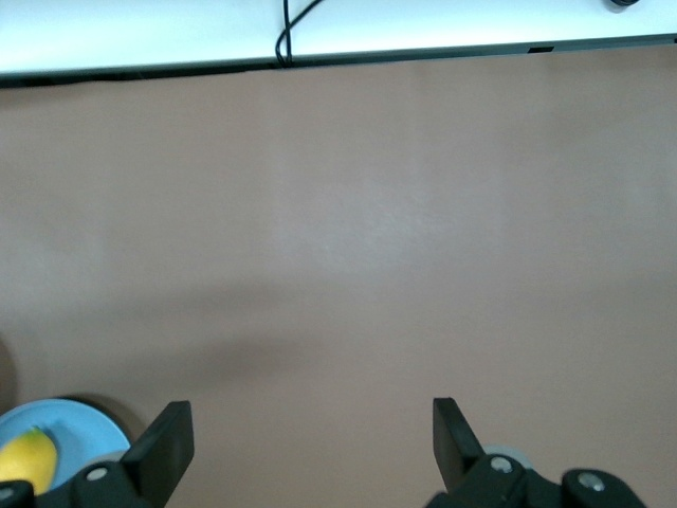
d(the blue plate located at [91, 427], the lemon located at [23, 460]):
7.0 centimeters
3D distance between the spot at [286, 288] and the spot at [615, 264]:
47.0 centimeters
distance from camera to the blue plate located at [91, 427]:
51.8 centimeters
camera-nearest of the lemon located at [23, 460] and the spot at [545, 91]:
the lemon located at [23, 460]
depth of the spot at [493, 28]:
56.9 centimeters
